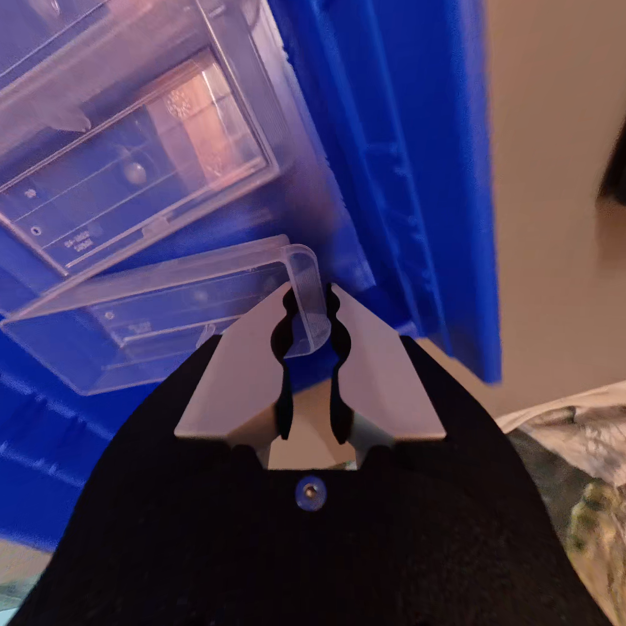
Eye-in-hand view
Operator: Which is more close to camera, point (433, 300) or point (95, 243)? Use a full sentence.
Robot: Of point (433, 300) and point (95, 243), the shallower in depth is point (433, 300).
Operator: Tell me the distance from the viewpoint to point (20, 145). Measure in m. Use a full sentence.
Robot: Point (20, 145) lies at roughly 0.117 meters from the camera.
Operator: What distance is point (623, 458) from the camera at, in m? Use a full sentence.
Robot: The depth of point (623, 458) is 0.329 meters.
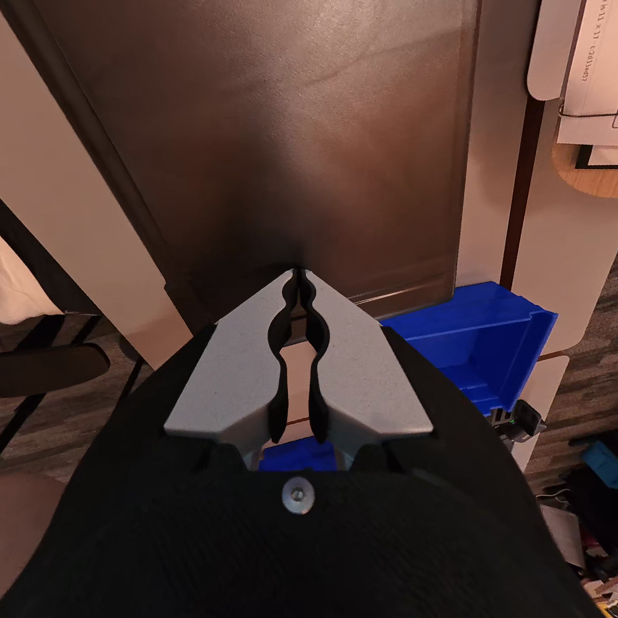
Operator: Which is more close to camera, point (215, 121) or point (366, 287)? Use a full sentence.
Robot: Of point (215, 121) and point (366, 287), the shallower in depth is point (215, 121).
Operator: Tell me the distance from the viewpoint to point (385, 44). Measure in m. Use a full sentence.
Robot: Point (385, 44) lies at roughly 0.102 meters from the camera.
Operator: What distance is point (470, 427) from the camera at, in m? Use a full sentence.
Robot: The depth of point (470, 427) is 0.067 meters.
